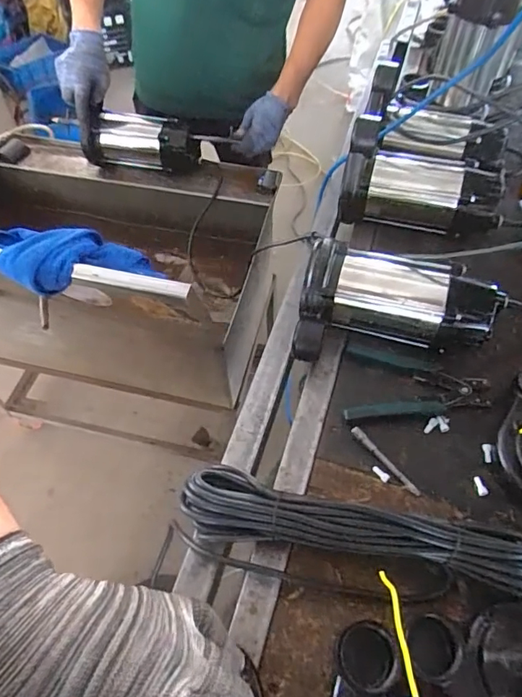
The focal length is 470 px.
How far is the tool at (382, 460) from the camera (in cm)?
54.8
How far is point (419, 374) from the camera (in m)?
0.59
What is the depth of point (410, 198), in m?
0.69
